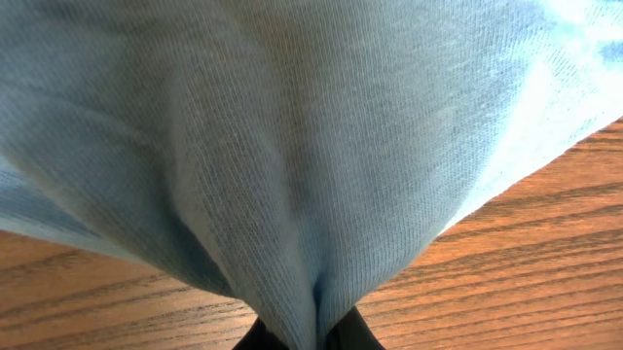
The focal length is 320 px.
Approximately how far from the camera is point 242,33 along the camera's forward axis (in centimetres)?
6.6

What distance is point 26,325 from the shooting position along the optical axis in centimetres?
9.7

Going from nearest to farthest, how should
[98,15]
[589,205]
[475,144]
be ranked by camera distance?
[98,15] → [475,144] → [589,205]

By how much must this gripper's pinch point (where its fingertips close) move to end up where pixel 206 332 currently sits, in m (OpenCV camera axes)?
(-0.036, 0.021, 0.014)

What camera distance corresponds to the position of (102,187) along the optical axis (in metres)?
0.07

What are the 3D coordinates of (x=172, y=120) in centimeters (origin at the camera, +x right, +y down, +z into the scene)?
(-3.1, -1.2, 7.0)

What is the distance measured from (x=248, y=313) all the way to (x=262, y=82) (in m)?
0.08

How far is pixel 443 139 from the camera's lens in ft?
0.27

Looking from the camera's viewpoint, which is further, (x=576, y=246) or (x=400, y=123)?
(x=576, y=246)

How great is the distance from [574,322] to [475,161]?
11.3 centimetres

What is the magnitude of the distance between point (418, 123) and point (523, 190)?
49 mm

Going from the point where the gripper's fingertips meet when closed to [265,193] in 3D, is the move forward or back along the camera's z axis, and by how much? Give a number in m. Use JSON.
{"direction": "back", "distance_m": 0.019}

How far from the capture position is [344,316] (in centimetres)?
6.6

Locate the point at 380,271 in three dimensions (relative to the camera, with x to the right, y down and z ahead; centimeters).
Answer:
(1.9, 2.7, 8.9)

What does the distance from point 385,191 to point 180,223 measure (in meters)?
0.05

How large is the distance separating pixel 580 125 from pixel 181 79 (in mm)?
104

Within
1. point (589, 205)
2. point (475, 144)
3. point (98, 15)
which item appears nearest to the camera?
point (98, 15)

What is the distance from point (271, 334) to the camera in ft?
0.19

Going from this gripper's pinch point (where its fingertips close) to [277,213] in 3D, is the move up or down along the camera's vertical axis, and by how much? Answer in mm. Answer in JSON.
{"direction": "up", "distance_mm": 24}

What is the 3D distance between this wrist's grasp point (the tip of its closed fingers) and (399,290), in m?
0.04

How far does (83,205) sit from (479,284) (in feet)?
0.42

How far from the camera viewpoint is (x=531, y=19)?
72 millimetres

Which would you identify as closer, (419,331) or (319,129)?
(319,129)

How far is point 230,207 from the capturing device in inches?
2.97

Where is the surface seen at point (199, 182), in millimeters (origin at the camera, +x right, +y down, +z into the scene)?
(-27, 2, 74)

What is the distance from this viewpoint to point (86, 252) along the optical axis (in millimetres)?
88
